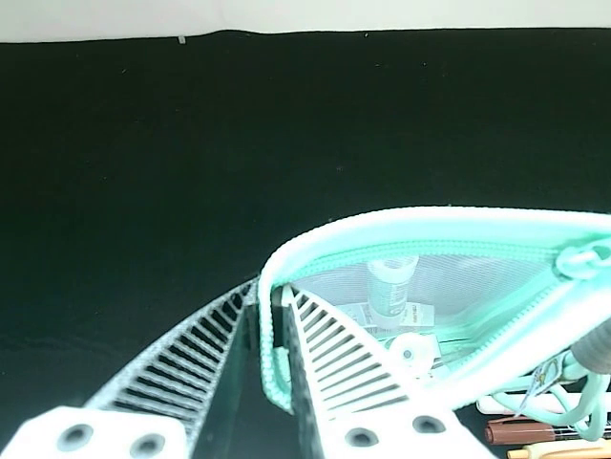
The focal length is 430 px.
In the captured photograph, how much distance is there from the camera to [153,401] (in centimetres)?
8.6

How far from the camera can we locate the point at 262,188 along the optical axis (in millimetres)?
294

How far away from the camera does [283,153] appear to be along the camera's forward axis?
0.298m

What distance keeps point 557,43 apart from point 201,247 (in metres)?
0.289

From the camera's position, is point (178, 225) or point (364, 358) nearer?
point (364, 358)

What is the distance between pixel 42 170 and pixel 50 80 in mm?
66

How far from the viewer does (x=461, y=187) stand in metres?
0.295

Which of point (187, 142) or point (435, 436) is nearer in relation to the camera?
point (435, 436)

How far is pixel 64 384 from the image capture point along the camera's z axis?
0.883ft

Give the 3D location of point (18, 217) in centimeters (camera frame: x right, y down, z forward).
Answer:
(-18.3, -0.4, 28.9)

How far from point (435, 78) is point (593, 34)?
12.4 cm

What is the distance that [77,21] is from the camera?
12.28 inches

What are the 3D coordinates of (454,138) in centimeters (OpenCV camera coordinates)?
(11.0, -5.9, 29.9)

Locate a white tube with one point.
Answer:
(391, 288)

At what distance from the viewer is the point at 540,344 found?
0.141 meters

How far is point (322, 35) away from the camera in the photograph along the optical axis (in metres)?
0.315

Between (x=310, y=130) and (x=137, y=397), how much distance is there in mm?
239
